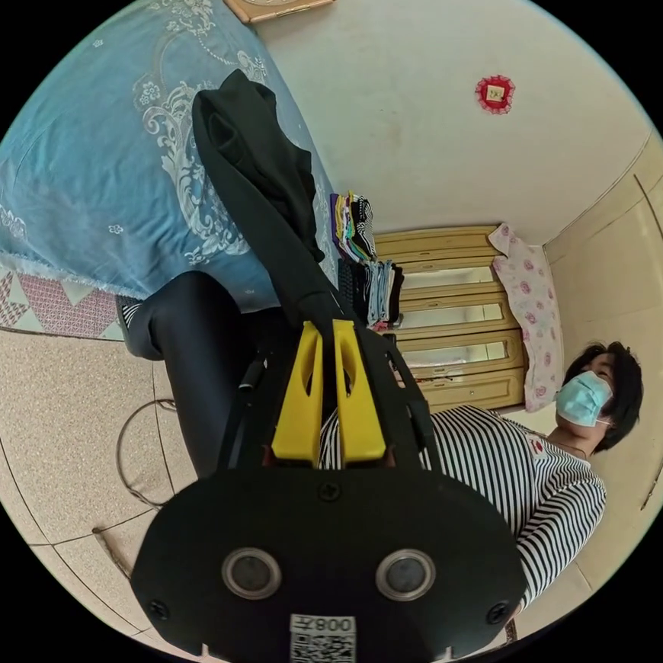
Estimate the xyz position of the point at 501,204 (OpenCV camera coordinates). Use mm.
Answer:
(1697, -1257, 1511)

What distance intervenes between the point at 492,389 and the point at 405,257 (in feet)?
5.315

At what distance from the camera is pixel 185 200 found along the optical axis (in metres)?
0.258

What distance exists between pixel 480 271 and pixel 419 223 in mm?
826

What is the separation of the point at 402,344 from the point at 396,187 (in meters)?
1.451

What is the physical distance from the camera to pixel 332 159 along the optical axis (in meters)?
1.188

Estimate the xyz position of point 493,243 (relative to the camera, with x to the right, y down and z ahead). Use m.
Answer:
(1.733, -0.933, 1.794)

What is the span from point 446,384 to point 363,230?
5.316ft

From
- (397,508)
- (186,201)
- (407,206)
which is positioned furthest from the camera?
(407,206)

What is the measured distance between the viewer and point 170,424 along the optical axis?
0.758m

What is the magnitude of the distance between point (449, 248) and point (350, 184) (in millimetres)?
1234

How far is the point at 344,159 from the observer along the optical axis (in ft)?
3.928

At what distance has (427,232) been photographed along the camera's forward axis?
205.8 centimetres

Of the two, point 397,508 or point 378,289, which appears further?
point 378,289

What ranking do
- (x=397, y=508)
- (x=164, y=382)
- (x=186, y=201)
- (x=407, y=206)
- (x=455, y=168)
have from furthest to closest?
(x=407, y=206), (x=455, y=168), (x=164, y=382), (x=186, y=201), (x=397, y=508)

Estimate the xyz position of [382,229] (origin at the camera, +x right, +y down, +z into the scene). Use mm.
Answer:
(553, -1110, 2141)

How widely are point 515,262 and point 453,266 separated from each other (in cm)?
74.3

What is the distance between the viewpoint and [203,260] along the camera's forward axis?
37.2 centimetres

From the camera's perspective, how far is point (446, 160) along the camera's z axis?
3.735ft

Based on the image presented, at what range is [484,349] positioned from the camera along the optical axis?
72.06 inches

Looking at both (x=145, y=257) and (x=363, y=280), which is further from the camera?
(x=363, y=280)

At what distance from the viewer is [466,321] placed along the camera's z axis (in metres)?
1.907

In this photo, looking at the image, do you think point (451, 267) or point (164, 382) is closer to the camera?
point (164, 382)
